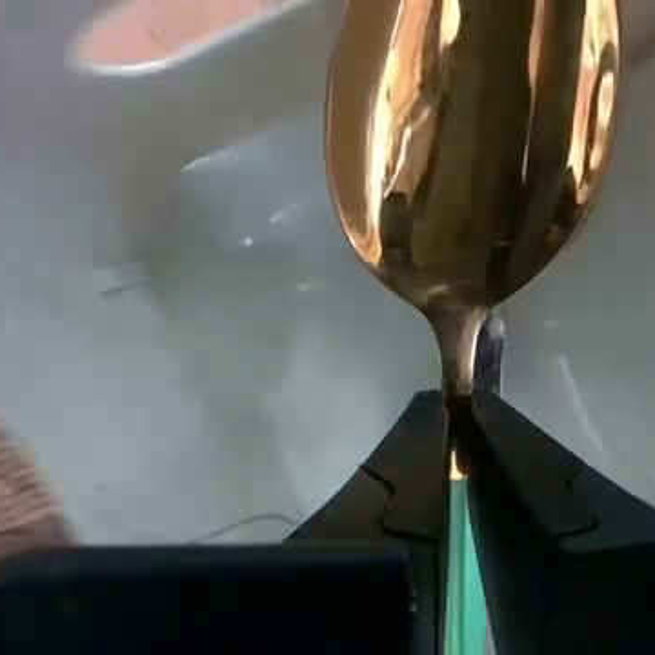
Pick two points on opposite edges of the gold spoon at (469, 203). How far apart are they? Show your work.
Physical span ≈ 4.1 cm
Edges: (335, 203), (590, 203)
Apparent span = 590 - 335 = 255 px
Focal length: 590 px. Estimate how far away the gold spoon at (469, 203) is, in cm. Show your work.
Depth = focal length * physical span / apparent span = 590 * 4.1 / 255 = 9.5 cm
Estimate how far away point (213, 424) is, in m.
0.151
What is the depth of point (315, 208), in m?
0.141
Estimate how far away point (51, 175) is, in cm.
14.0
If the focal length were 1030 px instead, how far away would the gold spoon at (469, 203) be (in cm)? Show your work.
Depth = focal length * physical span / apparent span = 1030 * 4.1 / 255 = 16.6 cm
